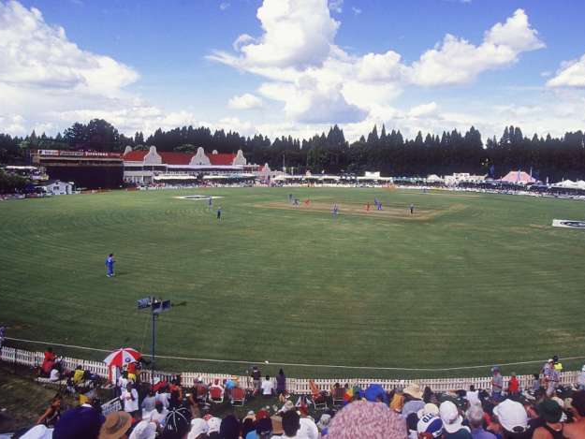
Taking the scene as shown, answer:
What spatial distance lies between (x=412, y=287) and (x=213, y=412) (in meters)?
13.6

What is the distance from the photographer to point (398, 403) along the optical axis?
405 inches

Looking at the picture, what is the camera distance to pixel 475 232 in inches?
1560

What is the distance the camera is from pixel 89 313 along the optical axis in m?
19.9

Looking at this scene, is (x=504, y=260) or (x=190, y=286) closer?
(x=190, y=286)

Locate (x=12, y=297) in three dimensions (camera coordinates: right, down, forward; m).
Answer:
(-12.38, 3.46, 21.87)

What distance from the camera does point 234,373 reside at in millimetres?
14563

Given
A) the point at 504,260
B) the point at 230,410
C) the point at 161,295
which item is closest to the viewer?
the point at 230,410

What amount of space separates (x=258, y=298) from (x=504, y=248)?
20233mm

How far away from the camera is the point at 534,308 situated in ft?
64.7

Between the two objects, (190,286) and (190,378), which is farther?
(190,286)

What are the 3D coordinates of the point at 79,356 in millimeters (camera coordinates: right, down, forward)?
(-6934, 4472, 15889)

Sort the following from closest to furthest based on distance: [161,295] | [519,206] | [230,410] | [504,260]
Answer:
[230,410] → [161,295] → [504,260] → [519,206]

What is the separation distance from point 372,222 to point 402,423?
43433mm

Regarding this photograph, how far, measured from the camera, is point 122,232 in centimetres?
3915

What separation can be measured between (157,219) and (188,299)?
2727 cm

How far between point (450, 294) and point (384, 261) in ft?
23.9

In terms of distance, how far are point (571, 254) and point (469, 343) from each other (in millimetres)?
19747

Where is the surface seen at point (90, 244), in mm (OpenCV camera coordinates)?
(-14018, 1772, 33845)

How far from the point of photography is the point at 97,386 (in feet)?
45.6

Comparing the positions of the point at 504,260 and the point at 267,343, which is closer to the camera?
the point at 267,343

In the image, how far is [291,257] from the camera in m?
29.7

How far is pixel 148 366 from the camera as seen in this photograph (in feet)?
49.3
